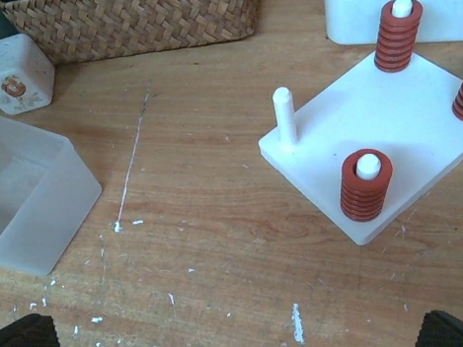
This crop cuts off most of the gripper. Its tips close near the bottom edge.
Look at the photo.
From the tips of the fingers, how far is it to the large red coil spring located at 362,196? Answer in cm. 16.9
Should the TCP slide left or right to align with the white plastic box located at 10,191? left
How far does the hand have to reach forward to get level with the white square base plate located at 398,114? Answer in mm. 239
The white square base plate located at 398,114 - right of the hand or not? Yep
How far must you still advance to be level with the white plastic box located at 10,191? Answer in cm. 26.7
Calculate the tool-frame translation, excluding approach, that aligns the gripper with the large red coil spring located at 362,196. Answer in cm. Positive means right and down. [7.7, 3.5]
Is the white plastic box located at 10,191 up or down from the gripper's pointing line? down
